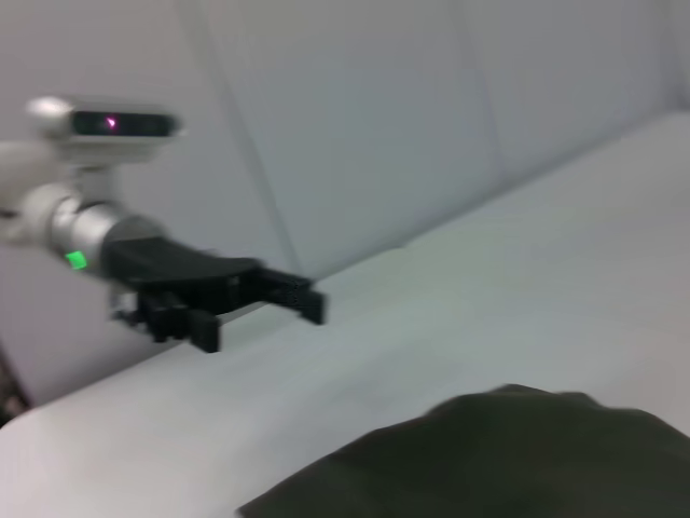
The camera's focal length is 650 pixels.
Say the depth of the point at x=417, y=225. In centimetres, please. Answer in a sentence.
The distance between the lens and the point at x=417, y=225 is 101.5 cm.

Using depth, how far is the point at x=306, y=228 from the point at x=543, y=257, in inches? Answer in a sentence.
The distance of the point at x=306, y=228 from the point at x=543, y=257 is about 13.3 in.

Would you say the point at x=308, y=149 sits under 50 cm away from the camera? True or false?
False.

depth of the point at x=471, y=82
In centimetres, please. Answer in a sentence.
The estimated depth of the point at x=471, y=82 from the camera is 99.8 cm.

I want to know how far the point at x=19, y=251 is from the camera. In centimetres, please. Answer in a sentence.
The camera is separated from the point at x=19, y=251 by 79.9 cm.

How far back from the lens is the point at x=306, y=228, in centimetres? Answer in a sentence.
From where the picture was taken, the point at x=306, y=228 is about 94.2 cm away.

